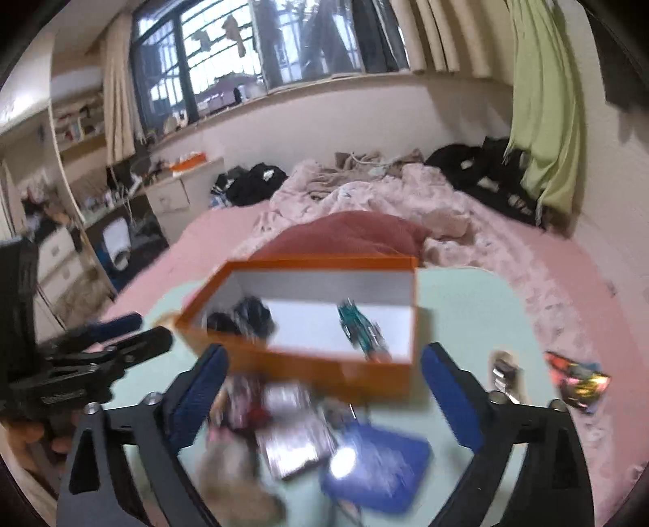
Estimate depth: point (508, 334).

20.7cm

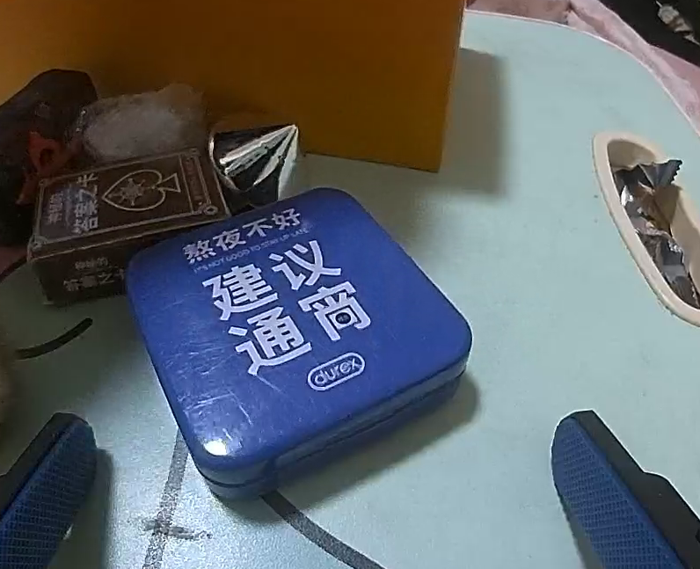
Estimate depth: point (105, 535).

10.4cm

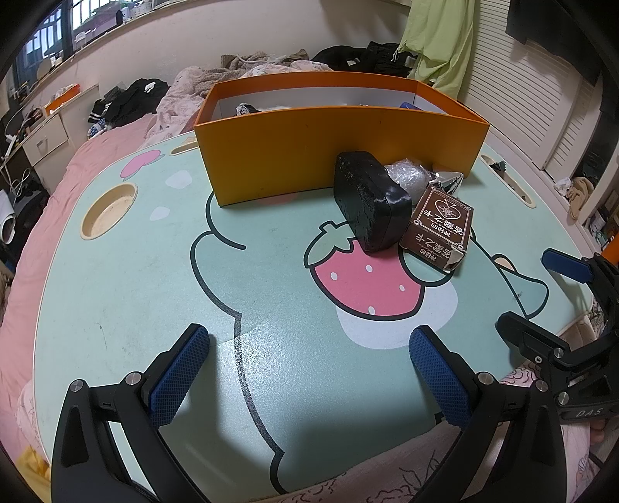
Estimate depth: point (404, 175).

14.6cm

